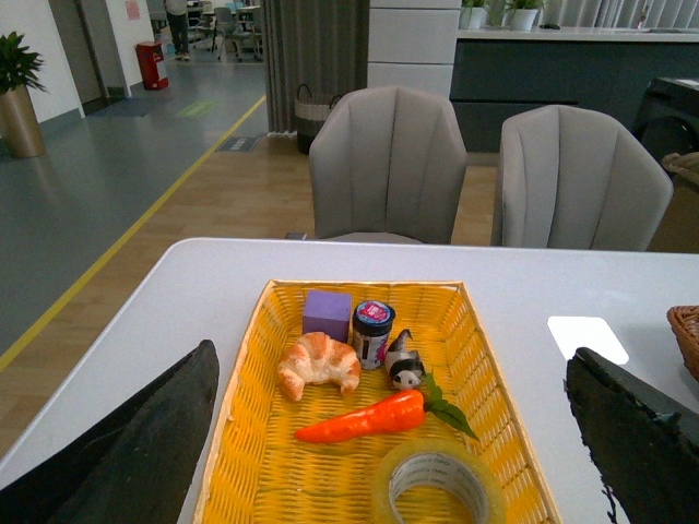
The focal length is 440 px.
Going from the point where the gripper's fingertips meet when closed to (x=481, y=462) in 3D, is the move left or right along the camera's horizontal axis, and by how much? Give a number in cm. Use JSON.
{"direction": "right", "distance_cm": 10.8}

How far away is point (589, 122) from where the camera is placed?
1.087 metres

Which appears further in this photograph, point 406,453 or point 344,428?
point 344,428

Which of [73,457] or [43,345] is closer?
[73,457]

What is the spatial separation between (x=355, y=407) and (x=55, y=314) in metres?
1.790

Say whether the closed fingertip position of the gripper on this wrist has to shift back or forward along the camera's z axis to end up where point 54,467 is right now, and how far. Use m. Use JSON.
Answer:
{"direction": "back", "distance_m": 0.039}

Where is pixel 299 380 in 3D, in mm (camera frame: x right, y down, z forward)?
(-55, 125, 486)

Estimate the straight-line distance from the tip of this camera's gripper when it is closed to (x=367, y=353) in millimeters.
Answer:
424

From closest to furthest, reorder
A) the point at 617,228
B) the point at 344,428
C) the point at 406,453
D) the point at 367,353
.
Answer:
the point at 406,453
the point at 344,428
the point at 367,353
the point at 617,228

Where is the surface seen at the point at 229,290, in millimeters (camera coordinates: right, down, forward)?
(-194, 37, 709)

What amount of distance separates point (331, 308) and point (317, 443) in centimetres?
16.3

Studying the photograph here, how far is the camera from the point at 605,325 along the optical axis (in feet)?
2.112

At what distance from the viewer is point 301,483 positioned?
41.3 centimetres

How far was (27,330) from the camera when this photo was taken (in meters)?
1.683

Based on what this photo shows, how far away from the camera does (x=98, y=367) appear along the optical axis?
561 millimetres

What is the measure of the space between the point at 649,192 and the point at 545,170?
261mm

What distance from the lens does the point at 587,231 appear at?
116.8 centimetres

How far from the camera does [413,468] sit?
39.7 cm

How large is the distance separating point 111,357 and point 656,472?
63.0 cm

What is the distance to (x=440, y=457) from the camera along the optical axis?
391mm

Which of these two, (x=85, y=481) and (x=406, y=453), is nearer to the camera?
(x=85, y=481)

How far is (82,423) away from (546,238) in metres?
1.089

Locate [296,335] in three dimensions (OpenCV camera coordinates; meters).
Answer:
(-0.071, 0.091, 0.587)

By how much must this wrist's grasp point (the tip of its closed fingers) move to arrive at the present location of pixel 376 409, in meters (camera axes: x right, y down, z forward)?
(0.019, 0.126, 0.351)

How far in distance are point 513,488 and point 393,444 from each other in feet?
0.403

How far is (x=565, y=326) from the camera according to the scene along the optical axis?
0.638m

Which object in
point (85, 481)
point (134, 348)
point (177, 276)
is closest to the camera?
point (85, 481)
